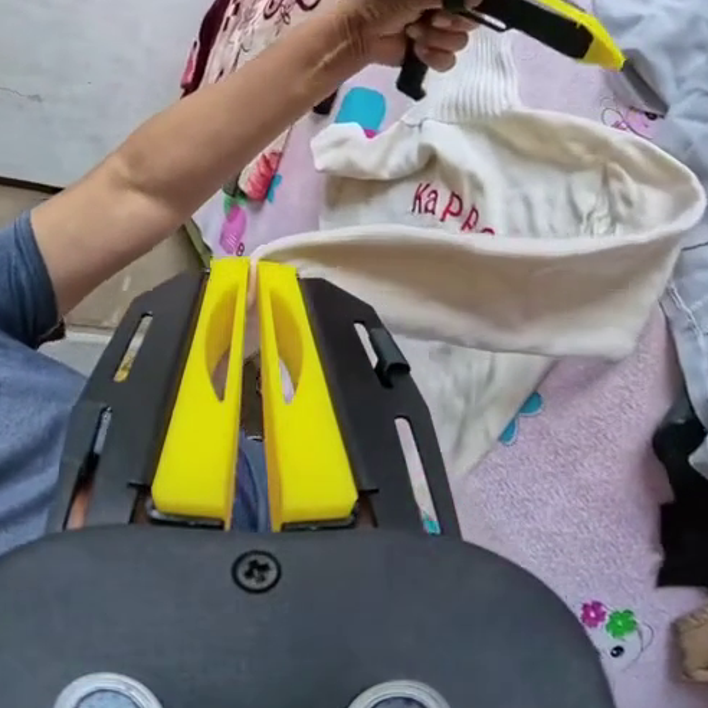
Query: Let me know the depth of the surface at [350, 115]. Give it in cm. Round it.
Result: ~82 cm
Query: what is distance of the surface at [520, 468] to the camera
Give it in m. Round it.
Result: ~0.55 m
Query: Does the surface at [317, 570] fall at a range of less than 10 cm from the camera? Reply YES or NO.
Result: YES
